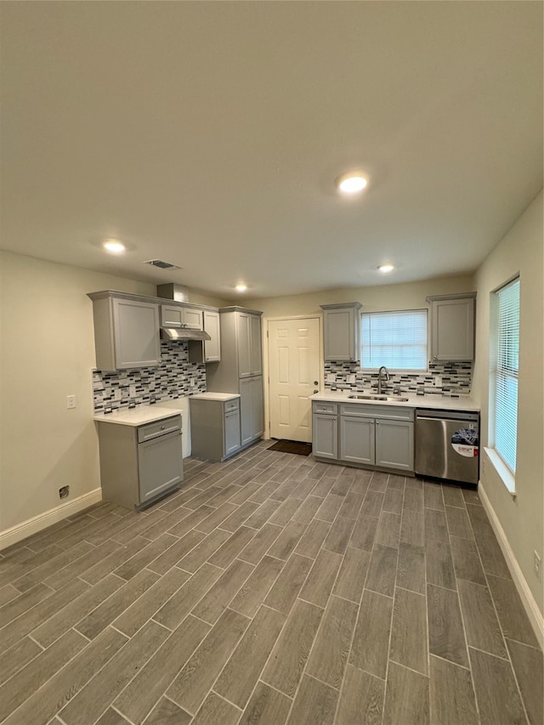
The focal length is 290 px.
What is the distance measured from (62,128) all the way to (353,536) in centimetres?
315

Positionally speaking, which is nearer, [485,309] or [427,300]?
[485,309]

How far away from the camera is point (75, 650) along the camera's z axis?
157cm

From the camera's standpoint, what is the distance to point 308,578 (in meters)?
2.04

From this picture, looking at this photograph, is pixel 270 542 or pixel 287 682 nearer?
pixel 287 682

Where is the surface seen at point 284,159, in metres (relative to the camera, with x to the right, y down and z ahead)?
(0.06, -0.96, 1.38)

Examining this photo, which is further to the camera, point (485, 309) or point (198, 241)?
point (485, 309)

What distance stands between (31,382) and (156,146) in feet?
8.05

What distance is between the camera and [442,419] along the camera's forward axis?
335 cm

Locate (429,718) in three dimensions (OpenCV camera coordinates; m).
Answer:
(0.68, 1.53, 1.25)

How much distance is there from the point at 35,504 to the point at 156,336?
6.51ft

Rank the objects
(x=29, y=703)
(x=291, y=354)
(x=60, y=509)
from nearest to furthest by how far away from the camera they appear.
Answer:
(x=29, y=703) < (x=60, y=509) < (x=291, y=354)

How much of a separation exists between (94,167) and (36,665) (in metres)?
2.54

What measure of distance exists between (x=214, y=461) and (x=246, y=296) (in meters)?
2.69

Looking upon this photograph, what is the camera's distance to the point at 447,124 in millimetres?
1180

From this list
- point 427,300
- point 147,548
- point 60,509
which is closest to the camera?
point 147,548

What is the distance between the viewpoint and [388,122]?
117 cm

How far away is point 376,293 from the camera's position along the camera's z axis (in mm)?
4305

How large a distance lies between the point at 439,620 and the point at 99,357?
11.6 ft

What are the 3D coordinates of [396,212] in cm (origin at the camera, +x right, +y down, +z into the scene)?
(83, -100, 195)

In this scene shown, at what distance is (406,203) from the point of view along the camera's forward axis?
183 centimetres

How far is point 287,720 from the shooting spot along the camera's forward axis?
126 centimetres

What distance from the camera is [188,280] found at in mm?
3762
